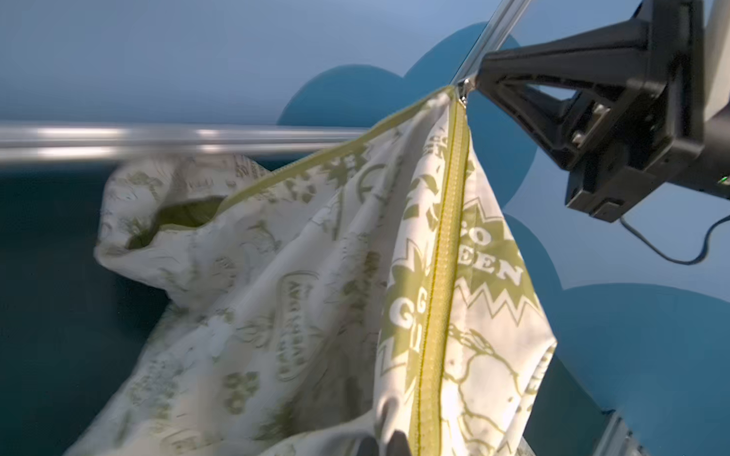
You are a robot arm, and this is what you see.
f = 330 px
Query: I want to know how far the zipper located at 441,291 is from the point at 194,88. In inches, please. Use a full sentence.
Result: The point at 194,88 lies at a distance from the zipper located at 441,291 of about 18.2 inches.
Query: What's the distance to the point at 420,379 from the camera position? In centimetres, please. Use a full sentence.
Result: The distance from the camera to the point at 420,379 is 11.9 centimetres.
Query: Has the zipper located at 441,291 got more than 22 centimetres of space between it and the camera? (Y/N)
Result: N.
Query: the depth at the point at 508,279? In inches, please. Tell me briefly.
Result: The depth of the point at 508,279 is 6.6 inches.
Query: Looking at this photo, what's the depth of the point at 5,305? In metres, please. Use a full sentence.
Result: The distance from the camera to the point at 5,305 is 0.342 metres.
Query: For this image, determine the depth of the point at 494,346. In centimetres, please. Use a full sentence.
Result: From where the picture was taken, the point at 494,346 is about 15.8 centimetres away.
